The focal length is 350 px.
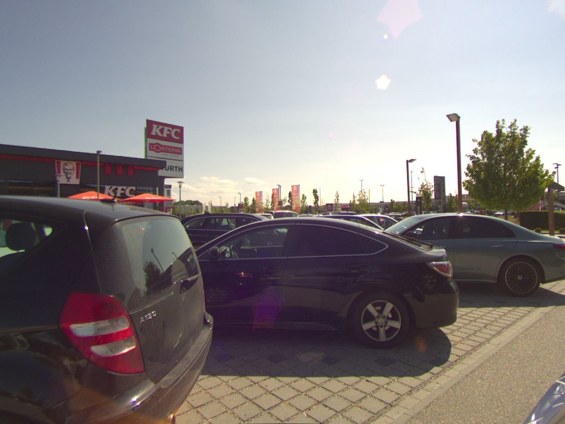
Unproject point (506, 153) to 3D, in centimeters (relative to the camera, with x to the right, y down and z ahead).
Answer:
(957, -239, 1486)

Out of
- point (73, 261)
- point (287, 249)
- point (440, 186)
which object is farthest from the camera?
point (440, 186)

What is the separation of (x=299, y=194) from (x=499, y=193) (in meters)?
43.5

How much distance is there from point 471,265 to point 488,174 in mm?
9953

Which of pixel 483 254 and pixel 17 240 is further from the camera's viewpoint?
pixel 483 254

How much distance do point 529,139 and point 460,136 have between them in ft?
10.2

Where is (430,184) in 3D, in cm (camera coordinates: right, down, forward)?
(1572, -278, 3704)

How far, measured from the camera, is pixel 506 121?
47.7 ft

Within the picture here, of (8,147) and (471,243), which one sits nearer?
(471,243)

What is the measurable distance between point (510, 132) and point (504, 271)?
10.9 m

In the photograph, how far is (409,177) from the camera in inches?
1229

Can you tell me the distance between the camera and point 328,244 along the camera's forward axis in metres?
5.48

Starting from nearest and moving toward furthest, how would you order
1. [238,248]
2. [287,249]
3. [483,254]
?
[287,249], [238,248], [483,254]

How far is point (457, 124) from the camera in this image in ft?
54.0

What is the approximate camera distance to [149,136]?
68.2 meters

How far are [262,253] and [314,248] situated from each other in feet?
2.78

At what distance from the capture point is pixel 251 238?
4.87 meters

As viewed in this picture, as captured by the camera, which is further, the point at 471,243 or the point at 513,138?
the point at 513,138

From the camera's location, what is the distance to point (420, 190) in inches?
1484

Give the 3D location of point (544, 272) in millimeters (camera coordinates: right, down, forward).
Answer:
(4759, 1058, 6328)

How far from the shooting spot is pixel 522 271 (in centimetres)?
629

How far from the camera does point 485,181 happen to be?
1476 centimetres

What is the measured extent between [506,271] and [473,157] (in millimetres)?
10699
